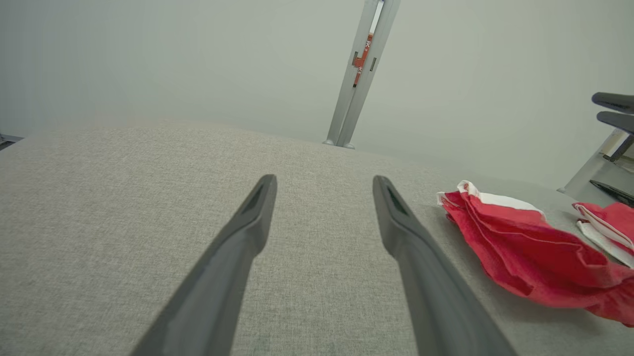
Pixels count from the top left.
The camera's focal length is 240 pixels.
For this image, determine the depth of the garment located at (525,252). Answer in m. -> Estimated at 0.234 m.
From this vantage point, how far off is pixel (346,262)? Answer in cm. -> 22.4 cm from the camera.
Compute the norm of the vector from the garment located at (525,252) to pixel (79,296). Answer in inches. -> I get 14.8 in.
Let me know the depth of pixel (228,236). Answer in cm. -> It's roughly 7.3 cm from the lens.
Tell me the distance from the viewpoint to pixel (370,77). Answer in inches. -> Its depth is about 26.3 in.
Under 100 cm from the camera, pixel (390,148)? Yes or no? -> yes
